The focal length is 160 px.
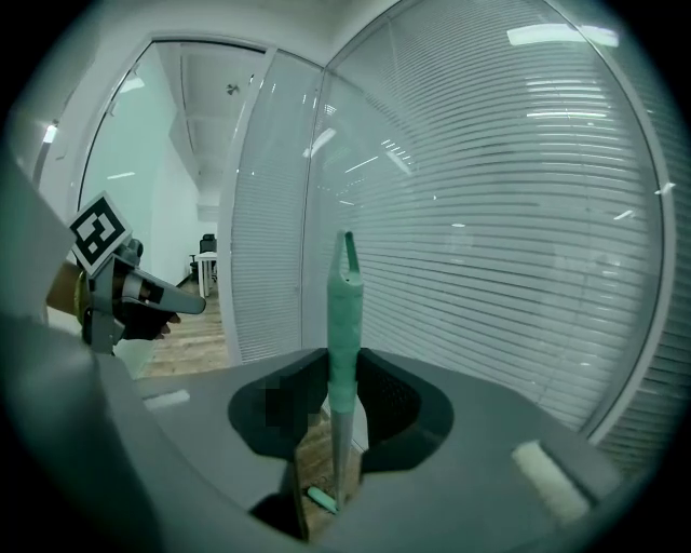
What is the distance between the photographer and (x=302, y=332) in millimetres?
1062

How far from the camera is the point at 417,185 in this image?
41.5 centimetres

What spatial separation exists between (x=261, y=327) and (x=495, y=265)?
109.3cm

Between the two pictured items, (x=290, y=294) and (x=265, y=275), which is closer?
(x=265, y=275)

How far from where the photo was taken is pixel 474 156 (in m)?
0.281

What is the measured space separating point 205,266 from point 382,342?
309.3 centimetres

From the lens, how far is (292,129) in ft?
2.628

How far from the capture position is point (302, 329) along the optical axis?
106.1 centimetres

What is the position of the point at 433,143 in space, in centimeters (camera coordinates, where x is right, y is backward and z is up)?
(24.5, -35.6, 35.7)

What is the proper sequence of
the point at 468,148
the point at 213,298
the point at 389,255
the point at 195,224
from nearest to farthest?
the point at 468,148
the point at 389,255
the point at 213,298
the point at 195,224

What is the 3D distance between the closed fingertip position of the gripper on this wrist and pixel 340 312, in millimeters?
33

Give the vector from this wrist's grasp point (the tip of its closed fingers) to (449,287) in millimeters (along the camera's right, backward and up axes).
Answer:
(260, -252, 10)

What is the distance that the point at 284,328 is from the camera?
3.263 ft

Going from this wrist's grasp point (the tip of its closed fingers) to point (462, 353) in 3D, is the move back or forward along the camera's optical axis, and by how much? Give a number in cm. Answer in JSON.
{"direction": "forward", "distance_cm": 21.5}

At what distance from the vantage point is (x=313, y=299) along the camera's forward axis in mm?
917

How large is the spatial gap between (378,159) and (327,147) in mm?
442

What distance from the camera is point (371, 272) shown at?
567 mm

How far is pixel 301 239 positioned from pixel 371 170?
0.598 m

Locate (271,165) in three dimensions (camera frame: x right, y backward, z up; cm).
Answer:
(-42.2, -78.8, 59.3)

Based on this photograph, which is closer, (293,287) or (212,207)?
(293,287)

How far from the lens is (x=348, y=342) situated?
95 mm

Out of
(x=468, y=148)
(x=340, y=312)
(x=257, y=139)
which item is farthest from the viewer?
(x=257, y=139)

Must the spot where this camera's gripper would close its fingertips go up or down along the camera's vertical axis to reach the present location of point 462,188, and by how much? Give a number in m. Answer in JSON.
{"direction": "up", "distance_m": 0.250}

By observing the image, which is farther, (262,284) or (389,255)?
(262,284)

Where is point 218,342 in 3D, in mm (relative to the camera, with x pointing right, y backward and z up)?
(-1260, -1299, -720)

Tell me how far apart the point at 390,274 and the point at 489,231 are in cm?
29.7

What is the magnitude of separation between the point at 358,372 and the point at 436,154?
519 millimetres
